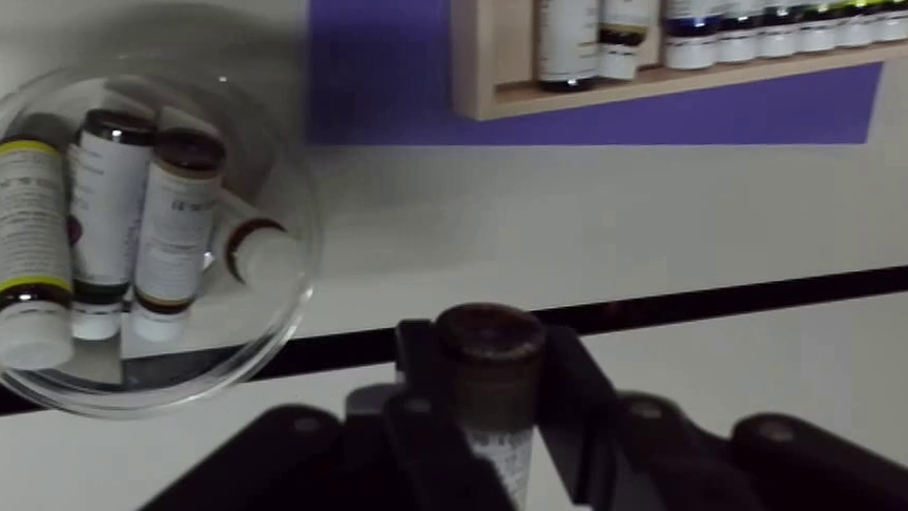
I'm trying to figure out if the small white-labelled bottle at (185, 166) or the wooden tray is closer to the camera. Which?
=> small white-labelled bottle
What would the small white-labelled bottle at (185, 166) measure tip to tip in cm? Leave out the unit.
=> 7.3
